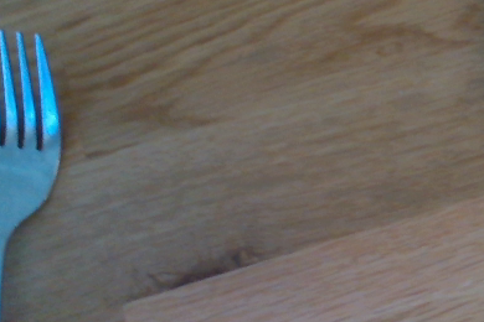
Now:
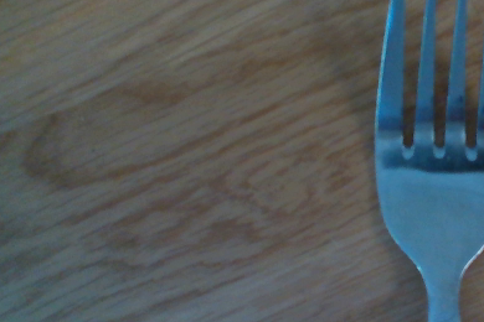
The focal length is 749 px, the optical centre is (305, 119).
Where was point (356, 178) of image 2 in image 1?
out of view
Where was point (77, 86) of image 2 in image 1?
out of view
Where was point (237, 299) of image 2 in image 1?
out of view
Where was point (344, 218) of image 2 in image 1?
out of view
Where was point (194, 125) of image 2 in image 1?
out of view
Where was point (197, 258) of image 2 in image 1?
out of view
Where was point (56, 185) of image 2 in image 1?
out of view
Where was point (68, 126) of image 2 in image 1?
out of view
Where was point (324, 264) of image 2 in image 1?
out of view
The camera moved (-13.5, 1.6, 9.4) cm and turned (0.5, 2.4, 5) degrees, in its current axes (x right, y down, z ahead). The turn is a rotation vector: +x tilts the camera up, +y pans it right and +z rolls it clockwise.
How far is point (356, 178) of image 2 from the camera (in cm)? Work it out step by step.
Same point in image 1: out of view, so can't triangulate
Depth by eye ≈ 16.3 cm
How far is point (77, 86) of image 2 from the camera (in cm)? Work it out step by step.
Same point in image 1: out of view, so can't triangulate
Depth by eye ≈ 17.0 cm
